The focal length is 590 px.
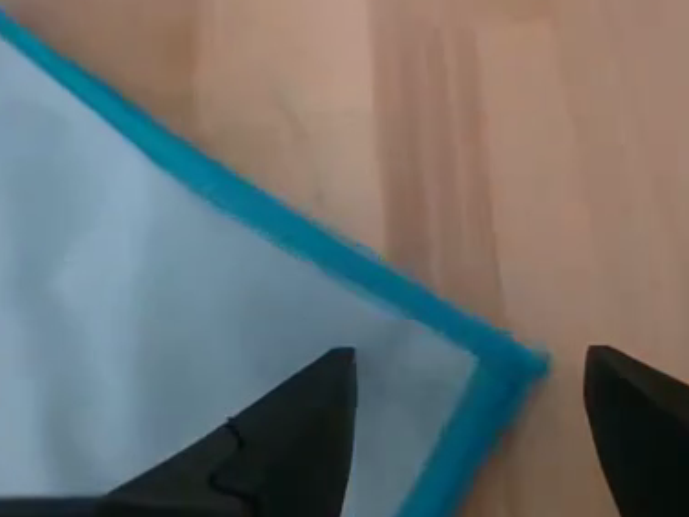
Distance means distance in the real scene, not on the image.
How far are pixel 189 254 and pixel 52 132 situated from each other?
5.8 cm

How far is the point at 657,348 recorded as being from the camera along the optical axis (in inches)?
4.54

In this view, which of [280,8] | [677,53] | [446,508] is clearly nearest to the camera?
[446,508]

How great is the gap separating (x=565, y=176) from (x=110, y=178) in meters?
0.12

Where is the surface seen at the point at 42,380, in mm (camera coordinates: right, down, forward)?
(-69, 29, 146)

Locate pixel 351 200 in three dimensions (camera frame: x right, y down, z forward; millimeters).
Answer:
(2, -14, 144)

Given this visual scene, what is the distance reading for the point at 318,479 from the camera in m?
0.08

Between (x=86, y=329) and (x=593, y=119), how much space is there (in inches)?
5.17

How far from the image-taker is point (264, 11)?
0.17m

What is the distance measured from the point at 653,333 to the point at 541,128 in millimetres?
55

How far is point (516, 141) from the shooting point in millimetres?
140

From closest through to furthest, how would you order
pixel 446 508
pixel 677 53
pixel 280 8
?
pixel 446 508 < pixel 677 53 < pixel 280 8

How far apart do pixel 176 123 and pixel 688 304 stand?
135 mm

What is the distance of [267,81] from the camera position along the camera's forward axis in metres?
0.16

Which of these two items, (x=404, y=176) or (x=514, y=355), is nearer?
(x=514, y=355)

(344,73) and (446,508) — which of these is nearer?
(446,508)

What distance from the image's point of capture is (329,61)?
16.2 cm

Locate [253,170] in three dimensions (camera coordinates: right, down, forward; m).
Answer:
(-0.022, -0.022, 0.154)

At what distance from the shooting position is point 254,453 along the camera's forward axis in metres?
0.07

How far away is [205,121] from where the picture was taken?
0.16 metres

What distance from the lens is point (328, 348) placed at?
132mm

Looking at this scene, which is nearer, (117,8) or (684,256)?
(684,256)

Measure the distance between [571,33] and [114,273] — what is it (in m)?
0.13
